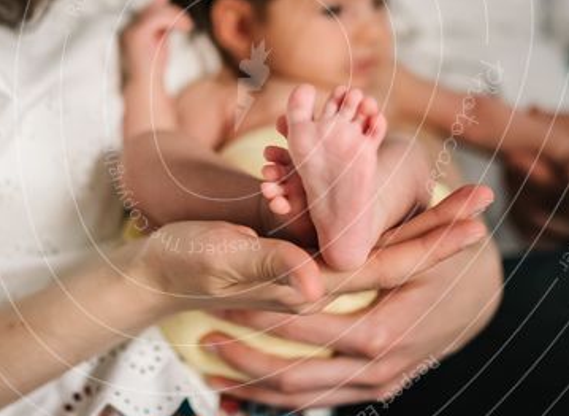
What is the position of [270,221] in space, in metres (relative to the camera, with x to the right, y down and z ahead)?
(-0.01, 0.01, 0.54)

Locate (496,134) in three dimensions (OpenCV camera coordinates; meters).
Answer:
(0.13, -0.05, 0.74)

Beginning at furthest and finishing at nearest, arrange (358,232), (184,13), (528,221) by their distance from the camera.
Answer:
1. (528,221)
2. (184,13)
3. (358,232)

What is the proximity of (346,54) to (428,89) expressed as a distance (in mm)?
89

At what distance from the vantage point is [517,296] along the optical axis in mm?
708

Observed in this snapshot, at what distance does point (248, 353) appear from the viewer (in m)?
0.59

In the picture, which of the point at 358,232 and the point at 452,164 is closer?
the point at 358,232

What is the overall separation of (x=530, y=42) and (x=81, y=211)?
33cm

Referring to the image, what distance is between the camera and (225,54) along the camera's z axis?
0.64 meters

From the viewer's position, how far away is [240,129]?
621mm

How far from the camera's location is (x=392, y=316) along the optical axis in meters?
0.60

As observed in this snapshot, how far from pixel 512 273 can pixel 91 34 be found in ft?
0.98

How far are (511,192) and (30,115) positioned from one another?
0.32 m

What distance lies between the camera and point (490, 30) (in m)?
0.76

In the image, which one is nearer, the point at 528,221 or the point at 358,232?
the point at 358,232

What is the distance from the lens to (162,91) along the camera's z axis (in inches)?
24.7

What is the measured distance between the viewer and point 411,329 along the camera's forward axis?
2.01 feet

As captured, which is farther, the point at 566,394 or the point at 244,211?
the point at 566,394

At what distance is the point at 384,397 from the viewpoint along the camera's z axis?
631mm

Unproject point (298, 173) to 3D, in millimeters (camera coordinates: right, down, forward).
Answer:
(6, -15, 507)

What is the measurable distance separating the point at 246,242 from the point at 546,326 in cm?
25

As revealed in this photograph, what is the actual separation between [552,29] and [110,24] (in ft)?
1.01

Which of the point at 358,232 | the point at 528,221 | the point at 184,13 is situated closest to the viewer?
the point at 358,232
